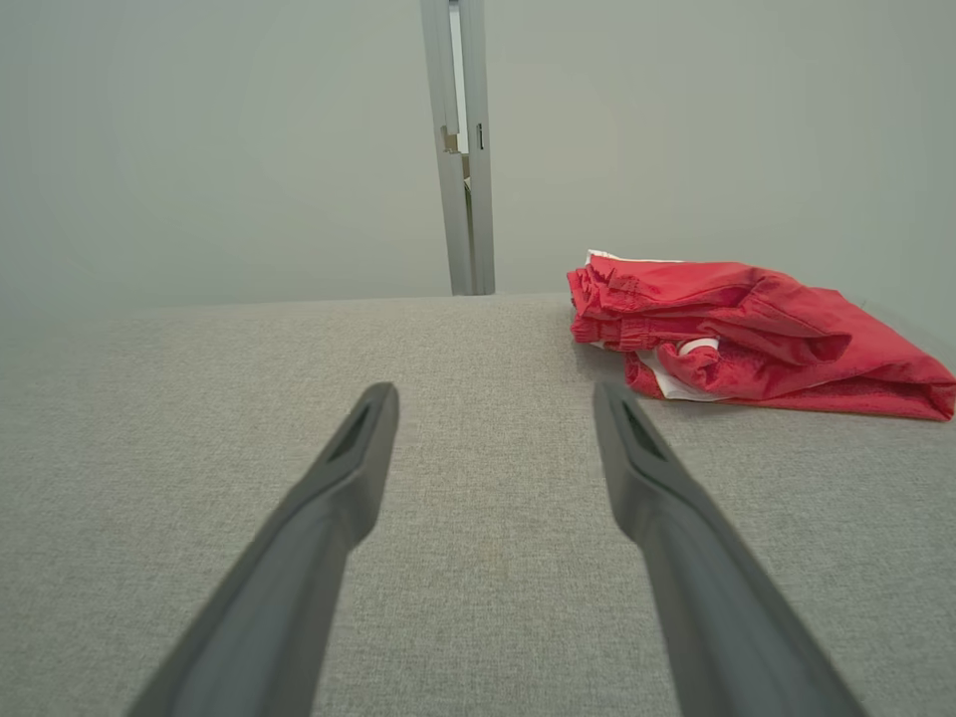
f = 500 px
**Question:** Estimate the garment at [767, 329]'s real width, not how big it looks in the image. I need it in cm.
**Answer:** 8.7

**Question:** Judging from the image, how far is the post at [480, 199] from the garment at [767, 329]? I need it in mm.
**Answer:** 543

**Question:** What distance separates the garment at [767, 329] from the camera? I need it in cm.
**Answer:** 29.5

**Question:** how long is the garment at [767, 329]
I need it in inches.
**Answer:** 8.6

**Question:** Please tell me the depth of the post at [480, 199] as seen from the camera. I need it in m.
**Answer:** 0.759

